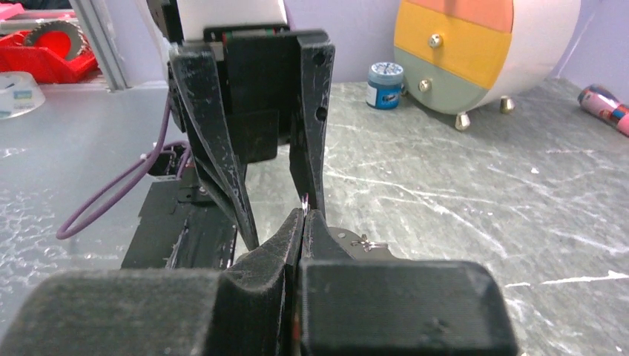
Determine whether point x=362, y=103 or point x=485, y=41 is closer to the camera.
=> Point x=485, y=41.
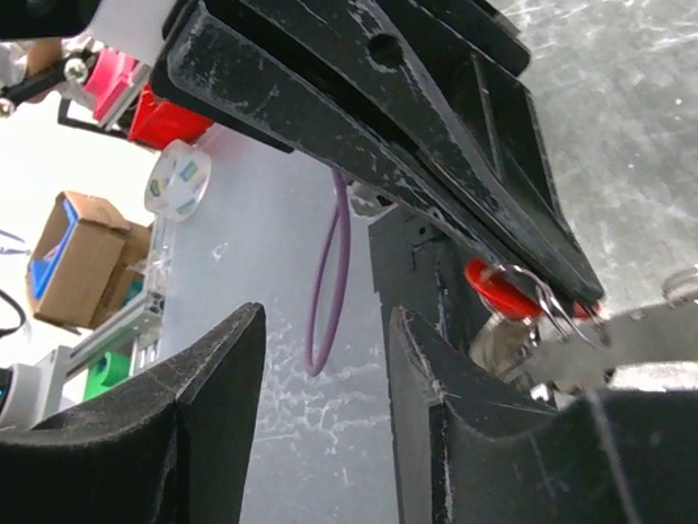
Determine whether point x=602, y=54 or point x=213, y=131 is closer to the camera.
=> Point x=602, y=54.
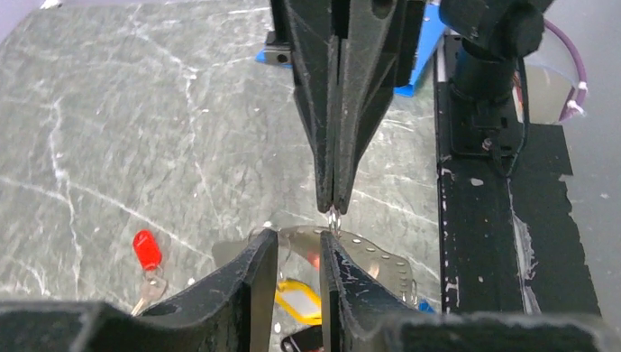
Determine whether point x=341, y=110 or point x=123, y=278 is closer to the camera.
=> Point x=341, y=110.
